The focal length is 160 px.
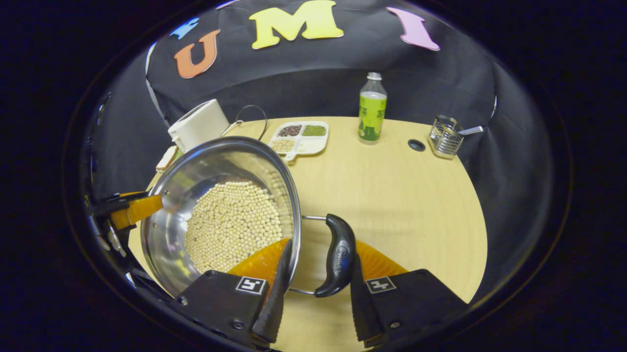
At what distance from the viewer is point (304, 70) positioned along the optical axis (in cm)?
43.7

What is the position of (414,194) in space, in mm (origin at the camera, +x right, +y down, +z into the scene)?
(209, 35, 280)

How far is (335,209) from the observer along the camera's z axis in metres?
0.280

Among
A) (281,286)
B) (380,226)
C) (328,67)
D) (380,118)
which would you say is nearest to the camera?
(281,286)

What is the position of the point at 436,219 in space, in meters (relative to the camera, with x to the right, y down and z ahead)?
(0.243, 0.090, 0.235)

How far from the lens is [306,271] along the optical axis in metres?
0.208

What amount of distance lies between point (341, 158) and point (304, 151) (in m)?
0.091

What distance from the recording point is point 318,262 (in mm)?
217

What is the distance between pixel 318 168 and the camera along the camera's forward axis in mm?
351

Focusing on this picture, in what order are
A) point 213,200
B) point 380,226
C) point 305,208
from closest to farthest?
point 213,200, point 380,226, point 305,208

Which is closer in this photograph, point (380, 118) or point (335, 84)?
point (380, 118)

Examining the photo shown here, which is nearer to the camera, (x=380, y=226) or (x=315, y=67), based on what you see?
(x=380, y=226)

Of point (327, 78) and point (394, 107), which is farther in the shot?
point (394, 107)

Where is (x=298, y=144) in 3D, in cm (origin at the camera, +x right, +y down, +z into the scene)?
(-4.3, -10.5, 39.4)

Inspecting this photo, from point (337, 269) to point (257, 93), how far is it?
0.689 metres

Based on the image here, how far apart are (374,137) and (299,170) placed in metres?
0.214

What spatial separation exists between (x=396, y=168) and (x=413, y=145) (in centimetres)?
13.2

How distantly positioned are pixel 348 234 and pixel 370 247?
2.7 centimetres

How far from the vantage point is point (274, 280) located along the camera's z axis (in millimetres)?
72

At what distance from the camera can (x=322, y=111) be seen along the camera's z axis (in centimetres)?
58.0

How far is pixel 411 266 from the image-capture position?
7.47 inches

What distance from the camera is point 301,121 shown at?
49.0cm

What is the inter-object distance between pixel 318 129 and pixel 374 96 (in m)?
0.197
